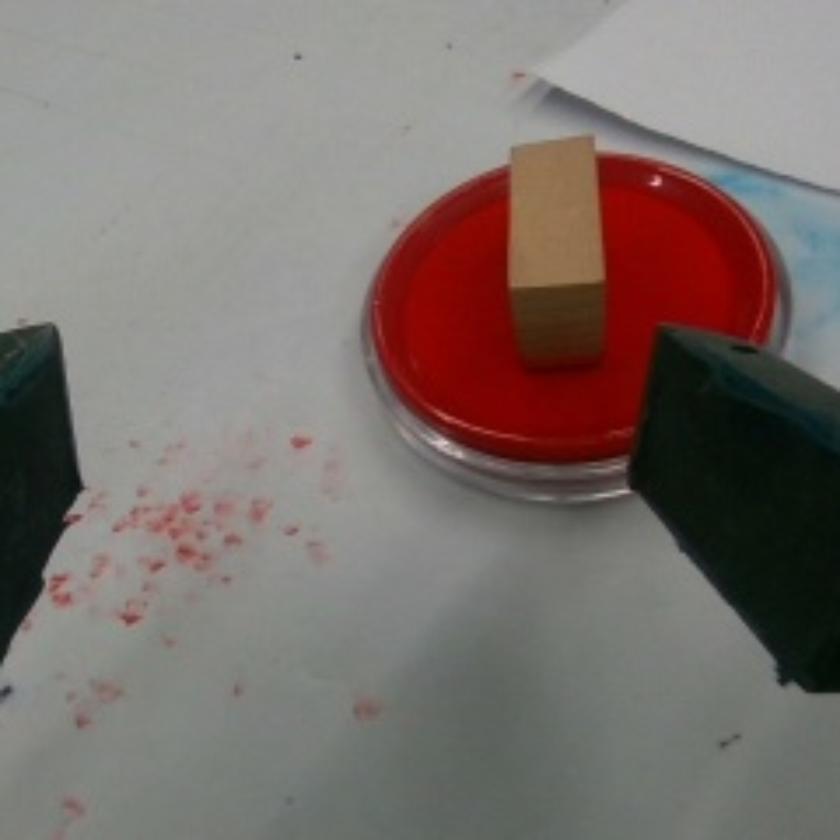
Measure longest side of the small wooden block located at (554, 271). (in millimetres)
Roughly 40 millimetres.
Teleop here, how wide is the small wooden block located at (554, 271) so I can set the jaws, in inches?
Around 0.6 inches, I'd say.
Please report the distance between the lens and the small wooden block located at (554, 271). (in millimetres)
Depth: 122 millimetres.
